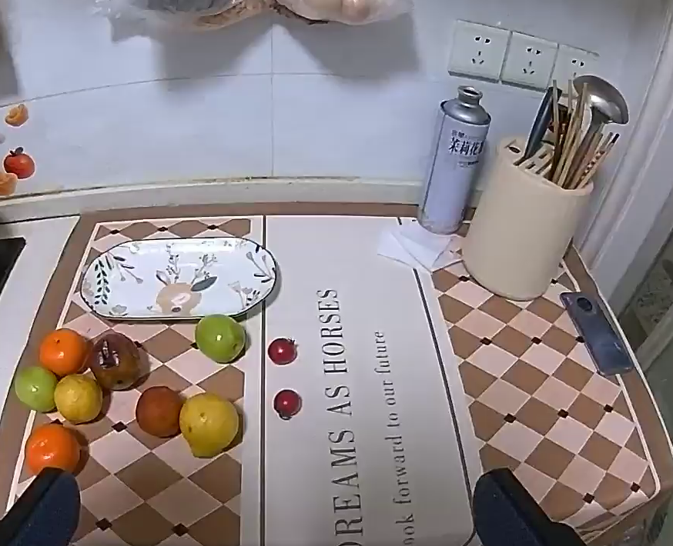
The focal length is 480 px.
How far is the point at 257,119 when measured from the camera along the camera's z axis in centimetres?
71.0

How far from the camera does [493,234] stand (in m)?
0.66

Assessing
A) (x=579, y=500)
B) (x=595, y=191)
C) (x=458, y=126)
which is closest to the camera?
(x=579, y=500)

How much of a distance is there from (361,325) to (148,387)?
0.28m

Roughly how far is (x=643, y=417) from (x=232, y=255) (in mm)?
650

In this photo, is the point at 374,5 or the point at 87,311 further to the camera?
the point at 87,311

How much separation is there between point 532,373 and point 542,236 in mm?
185

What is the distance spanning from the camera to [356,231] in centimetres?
77.5

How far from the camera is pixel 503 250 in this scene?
65.3 centimetres

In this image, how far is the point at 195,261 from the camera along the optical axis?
67.9cm

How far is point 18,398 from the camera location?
0.48 m

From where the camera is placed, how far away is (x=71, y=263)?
0.67 meters

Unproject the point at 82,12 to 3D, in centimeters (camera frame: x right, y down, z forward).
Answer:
(-34.1, -38.8, 53.4)

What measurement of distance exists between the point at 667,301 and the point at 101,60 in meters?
1.01

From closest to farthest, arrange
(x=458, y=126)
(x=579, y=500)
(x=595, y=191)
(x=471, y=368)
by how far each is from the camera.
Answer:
(x=579, y=500), (x=471, y=368), (x=458, y=126), (x=595, y=191)

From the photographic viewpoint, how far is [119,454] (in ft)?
1.50

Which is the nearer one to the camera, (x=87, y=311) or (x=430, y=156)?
(x=87, y=311)

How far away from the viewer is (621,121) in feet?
1.79

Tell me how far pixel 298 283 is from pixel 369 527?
1.161ft

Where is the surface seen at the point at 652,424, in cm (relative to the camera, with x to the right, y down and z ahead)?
(46.3, 19.5, 54.7)

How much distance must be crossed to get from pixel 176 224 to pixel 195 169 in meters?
0.10

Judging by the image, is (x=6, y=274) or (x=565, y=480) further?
(x=6, y=274)

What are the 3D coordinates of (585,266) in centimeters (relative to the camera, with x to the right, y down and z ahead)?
(45.2, -2.4, 77.8)
